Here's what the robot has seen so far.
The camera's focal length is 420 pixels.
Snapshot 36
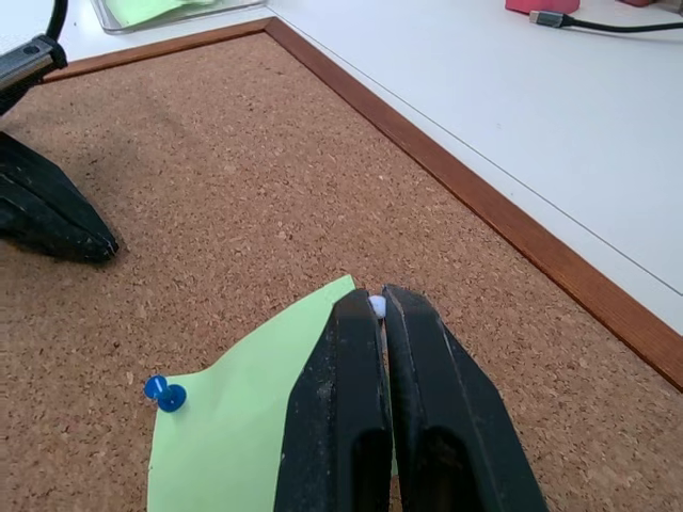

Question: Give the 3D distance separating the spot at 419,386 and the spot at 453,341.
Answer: 1.3 cm

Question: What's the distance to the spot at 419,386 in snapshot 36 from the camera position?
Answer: 6.6 cm

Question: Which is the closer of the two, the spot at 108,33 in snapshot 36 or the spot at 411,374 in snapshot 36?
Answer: the spot at 411,374 in snapshot 36

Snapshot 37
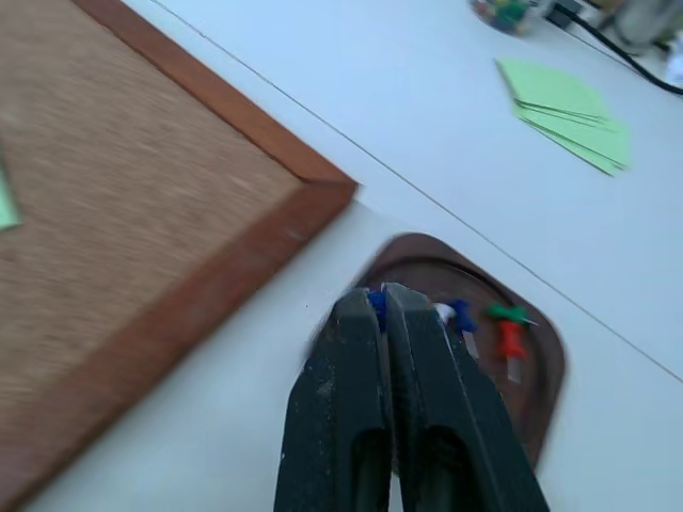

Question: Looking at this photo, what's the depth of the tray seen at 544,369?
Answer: 16.2 cm

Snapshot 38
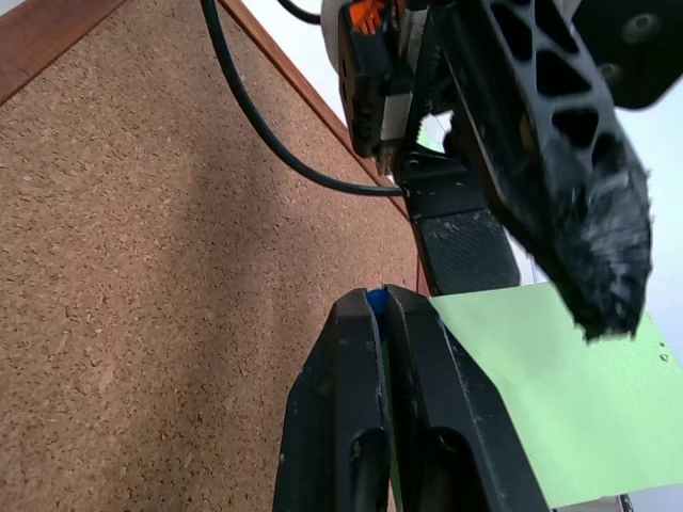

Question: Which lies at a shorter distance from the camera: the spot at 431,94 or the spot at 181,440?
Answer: the spot at 431,94

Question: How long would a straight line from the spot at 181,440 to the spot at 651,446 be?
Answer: 13.7 cm

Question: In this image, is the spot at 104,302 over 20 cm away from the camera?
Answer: no

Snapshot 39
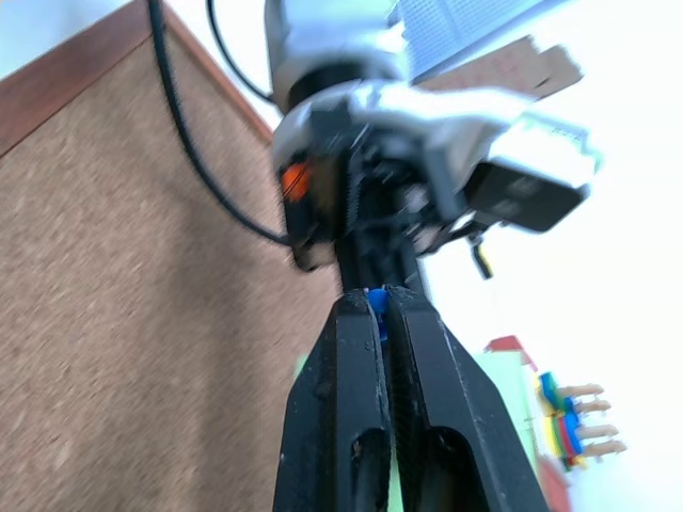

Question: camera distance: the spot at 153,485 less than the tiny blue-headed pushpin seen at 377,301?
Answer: no

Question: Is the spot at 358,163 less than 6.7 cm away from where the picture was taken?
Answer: no

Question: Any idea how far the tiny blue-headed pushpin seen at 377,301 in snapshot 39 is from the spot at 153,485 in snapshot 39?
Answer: 11.7 cm

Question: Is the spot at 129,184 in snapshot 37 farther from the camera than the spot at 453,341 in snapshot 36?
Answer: yes

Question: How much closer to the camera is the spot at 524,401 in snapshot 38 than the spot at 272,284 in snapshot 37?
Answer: 6.9 cm

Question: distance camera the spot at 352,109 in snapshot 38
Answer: 11.3 cm

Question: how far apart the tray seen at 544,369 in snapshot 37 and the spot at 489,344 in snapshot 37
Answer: 2.4 cm

